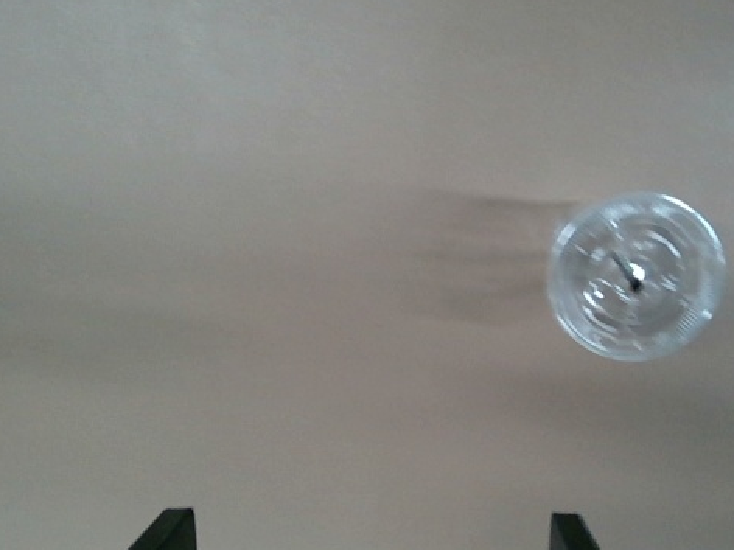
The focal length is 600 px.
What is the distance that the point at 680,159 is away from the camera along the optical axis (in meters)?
0.450

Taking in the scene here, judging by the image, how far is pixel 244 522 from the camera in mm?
567

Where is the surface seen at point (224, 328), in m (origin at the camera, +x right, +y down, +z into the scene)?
(-0.122, 0.047, 0.529)

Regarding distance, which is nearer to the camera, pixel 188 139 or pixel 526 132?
pixel 526 132

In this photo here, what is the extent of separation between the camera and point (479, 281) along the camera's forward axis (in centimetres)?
49.1

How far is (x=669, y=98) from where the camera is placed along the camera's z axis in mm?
443

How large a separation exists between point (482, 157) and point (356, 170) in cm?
10.0

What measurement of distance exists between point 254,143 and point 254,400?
22.0 cm

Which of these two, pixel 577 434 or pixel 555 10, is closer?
pixel 555 10

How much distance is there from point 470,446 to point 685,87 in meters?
0.339

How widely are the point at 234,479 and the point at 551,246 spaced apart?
1.162 ft

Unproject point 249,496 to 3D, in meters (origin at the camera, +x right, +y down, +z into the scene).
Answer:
(-0.109, 0.207, 0.560)

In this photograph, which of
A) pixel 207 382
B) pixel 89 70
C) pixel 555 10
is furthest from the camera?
pixel 207 382

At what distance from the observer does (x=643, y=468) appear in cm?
50.4

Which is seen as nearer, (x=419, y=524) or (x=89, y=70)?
(x=89, y=70)

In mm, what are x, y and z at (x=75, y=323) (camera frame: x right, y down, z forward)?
(-254, 44, 547)

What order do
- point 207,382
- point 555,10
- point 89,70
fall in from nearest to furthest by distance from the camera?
point 555,10 < point 89,70 < point 207,382

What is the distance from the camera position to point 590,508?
0.518m

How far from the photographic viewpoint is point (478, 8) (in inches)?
17.72

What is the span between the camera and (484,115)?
465 millimetres

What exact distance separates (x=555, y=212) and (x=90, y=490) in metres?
0.496

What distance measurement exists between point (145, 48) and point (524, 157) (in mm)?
306

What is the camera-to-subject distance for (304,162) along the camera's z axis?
49.1cm
